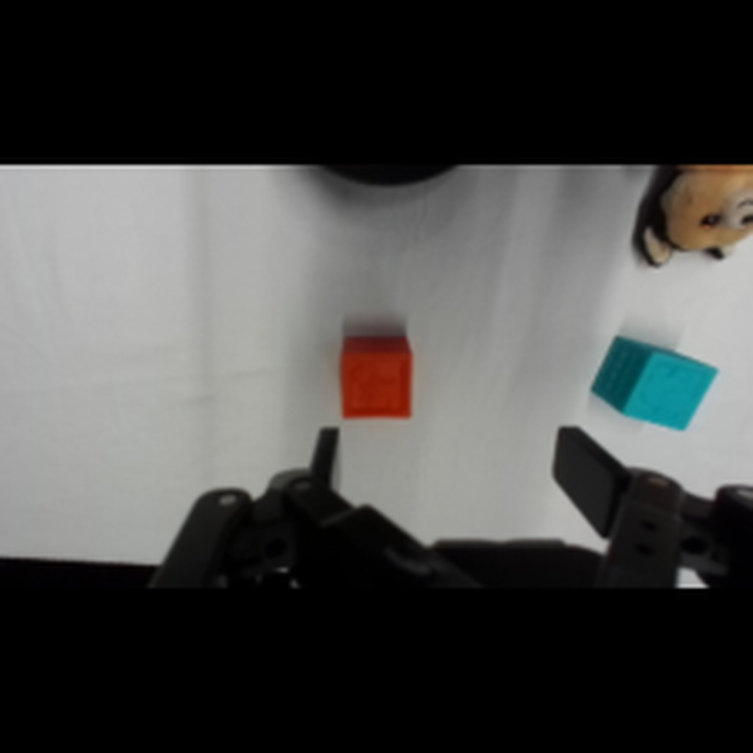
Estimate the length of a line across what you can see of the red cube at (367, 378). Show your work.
Real size ≈ 5.2 cm
Endpoints: (344, 378), (411, 378)
Size in pixels = 411 − 344 = 67 px
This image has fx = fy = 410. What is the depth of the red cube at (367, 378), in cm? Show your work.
Depth = focal length × real size ÷ size in pixels = 410 × 5.2 ÷ 67 = 31.8 cm
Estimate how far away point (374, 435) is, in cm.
39.1
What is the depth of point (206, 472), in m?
0.408
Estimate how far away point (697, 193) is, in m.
0.276
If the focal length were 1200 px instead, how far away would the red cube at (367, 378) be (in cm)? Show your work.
Depth = focal length × real size ÷ size in pixels = 1200 × 5.2 ÷ 67 = 93.1 cm
